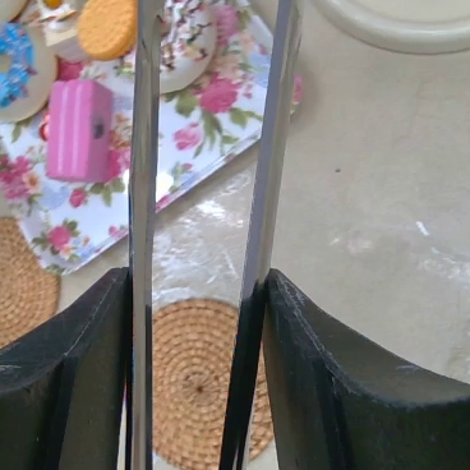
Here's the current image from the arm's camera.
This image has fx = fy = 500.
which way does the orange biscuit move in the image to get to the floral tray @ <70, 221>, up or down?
down
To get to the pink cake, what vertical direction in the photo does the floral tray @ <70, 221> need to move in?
up
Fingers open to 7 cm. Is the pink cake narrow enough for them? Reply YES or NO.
YES
